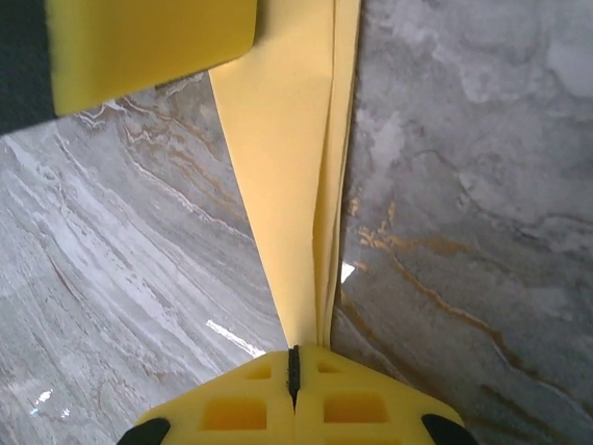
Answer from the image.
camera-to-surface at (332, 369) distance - 0.080 m
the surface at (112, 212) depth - 0.131 m
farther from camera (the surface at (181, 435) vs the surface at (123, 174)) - the surface at (123, 174)
